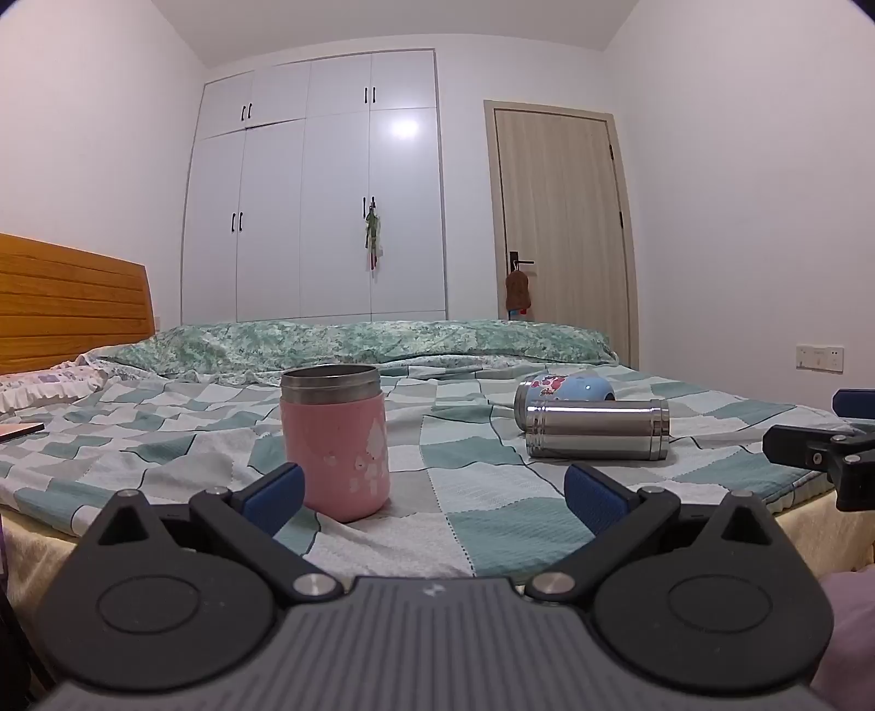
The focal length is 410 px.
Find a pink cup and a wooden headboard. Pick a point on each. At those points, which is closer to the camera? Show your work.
Pink cup: pixel (332, 408), depth ~ 27.6 cm
Wooden headboard: pixel (101, 307), depth ~ 144.1 cm
Depths: 27.6 < 144.1
Answer: pink cup
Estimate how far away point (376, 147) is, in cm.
228.7
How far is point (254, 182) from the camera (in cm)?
227.2
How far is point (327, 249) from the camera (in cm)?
232.3
